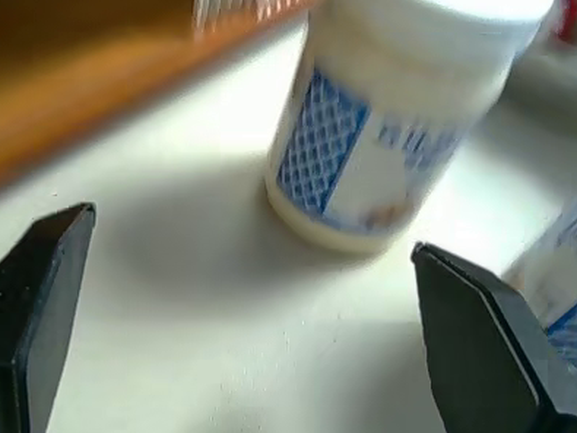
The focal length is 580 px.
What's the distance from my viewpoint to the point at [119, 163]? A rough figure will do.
18 cm
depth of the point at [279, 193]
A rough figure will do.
17 cm
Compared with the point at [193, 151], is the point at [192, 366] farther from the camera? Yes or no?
No
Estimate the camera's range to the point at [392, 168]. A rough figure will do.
15 cm
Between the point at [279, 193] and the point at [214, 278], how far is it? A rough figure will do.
3 cm
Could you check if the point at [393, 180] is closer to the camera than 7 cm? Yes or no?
No
